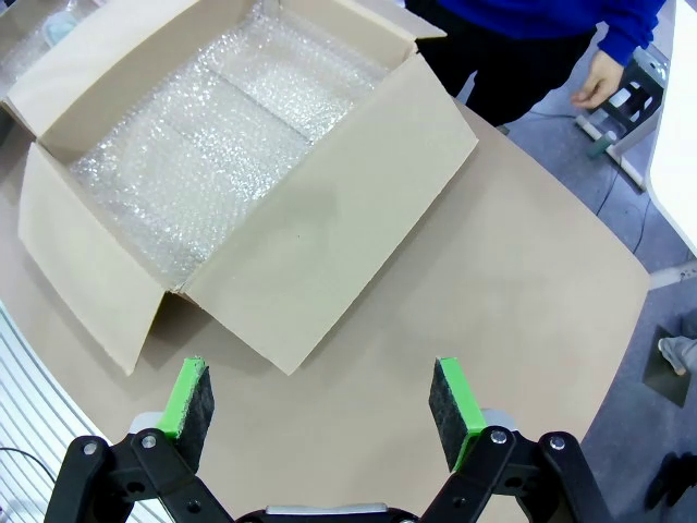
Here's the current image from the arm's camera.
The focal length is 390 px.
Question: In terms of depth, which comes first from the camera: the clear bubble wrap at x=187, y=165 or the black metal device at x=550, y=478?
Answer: black metal device

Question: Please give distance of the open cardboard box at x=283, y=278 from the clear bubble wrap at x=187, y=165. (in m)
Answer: 0.198

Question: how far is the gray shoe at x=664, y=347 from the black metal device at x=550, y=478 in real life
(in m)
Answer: 1.922

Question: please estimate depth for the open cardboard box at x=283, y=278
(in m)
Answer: 0.338

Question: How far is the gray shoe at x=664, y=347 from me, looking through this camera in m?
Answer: 1.366

